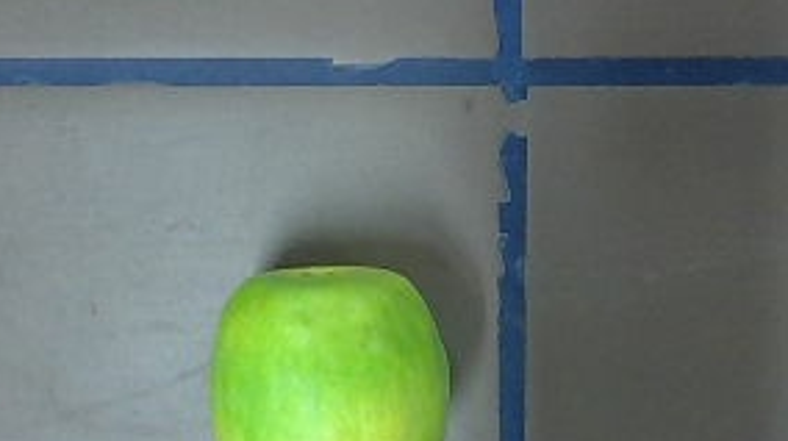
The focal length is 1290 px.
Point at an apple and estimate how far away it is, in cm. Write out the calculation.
Location: (328, 373)
Endpoints: (212, 381), (448, 381)
Apparent size = 448 − 212 = 236 px
Physical size ≈ 7.6 cm
Depth = focal length × physical size ÷ apparent size = 1290 × 7.6 ÷ 236 = 41.5 cm
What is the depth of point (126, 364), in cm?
47.0
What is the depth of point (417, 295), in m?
0.438
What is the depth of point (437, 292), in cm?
46.5
